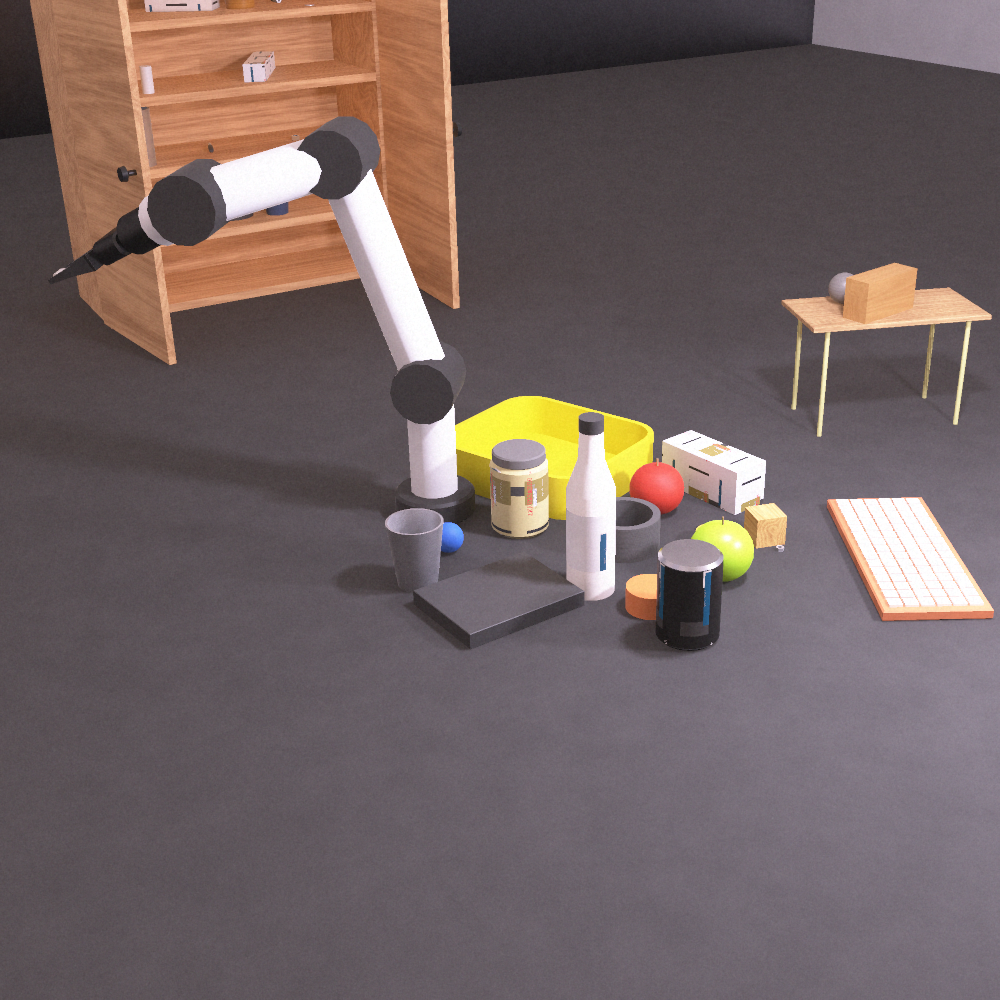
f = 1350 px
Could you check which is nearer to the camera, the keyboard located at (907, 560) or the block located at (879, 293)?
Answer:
The keyboard, I think.
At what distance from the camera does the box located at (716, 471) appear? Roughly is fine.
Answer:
Roughly 1.8 m.
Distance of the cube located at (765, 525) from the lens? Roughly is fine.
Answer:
That's 1.7 m.
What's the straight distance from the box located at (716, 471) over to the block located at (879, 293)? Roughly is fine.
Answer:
Best guess: 0.4 m.
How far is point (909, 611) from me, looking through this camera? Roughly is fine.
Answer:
It's 1.6 m away.
